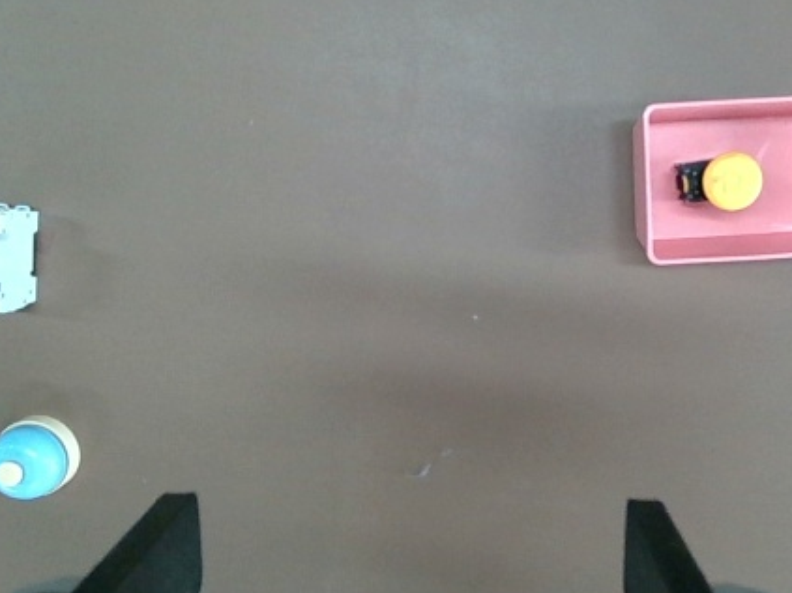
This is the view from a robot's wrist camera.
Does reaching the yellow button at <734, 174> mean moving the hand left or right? right
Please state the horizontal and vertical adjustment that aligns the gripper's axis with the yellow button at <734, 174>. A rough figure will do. right 19cm / up 7cm
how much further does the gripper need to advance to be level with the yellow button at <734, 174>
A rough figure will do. 32cm
